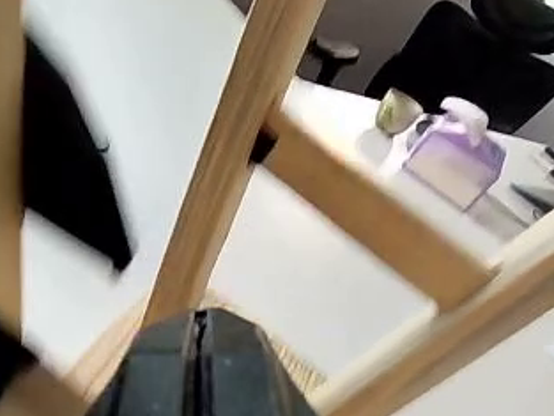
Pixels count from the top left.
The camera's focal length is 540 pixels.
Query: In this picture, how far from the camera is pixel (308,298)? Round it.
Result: Approximately 0.39 m.
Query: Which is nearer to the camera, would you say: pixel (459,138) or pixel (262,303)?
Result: Pixel (262,303).
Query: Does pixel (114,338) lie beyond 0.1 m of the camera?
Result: Yes.
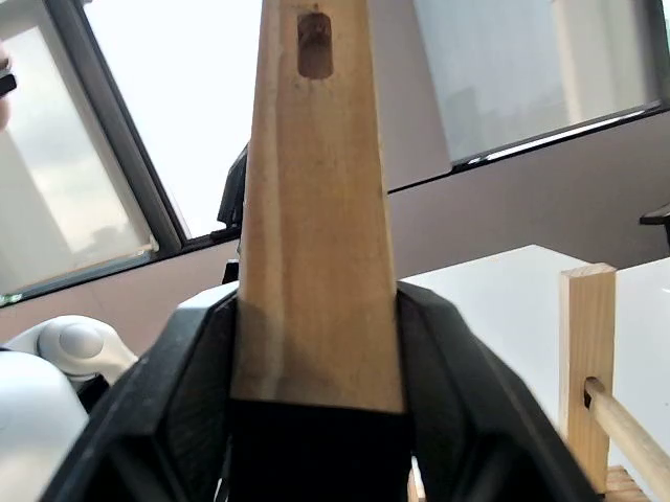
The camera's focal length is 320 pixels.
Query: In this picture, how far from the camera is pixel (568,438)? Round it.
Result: Approximately 0.27 m.
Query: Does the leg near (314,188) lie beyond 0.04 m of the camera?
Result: Yes.
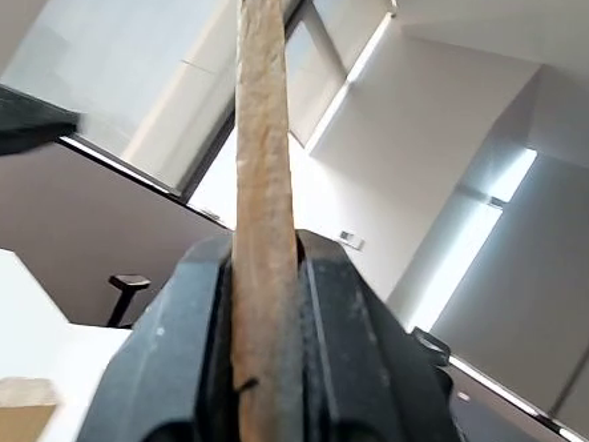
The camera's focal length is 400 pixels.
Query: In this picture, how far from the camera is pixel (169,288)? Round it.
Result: Approximately 0.07 m.
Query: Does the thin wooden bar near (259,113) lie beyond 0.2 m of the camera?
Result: No.
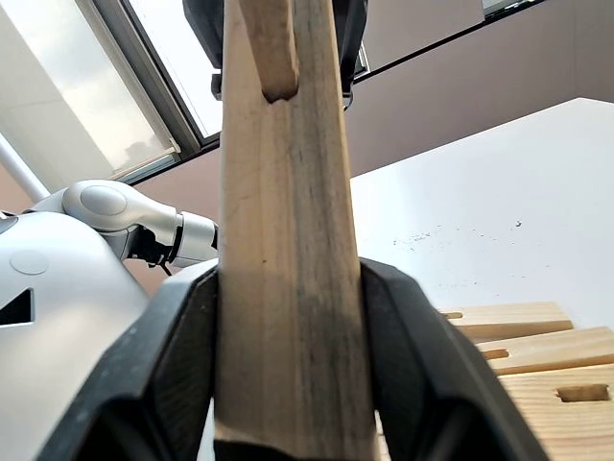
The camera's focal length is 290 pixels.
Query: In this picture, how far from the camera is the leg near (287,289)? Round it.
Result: Approximately 0.08 m.
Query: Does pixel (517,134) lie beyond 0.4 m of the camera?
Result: Yes.
